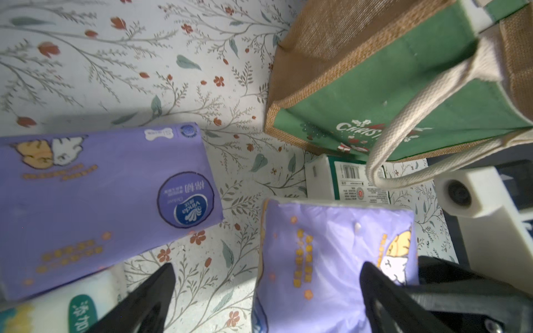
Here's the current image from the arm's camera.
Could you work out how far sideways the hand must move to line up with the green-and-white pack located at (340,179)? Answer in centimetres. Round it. It comes to 10 cm to the right.
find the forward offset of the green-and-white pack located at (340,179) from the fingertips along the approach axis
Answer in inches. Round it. 7 in ahead.
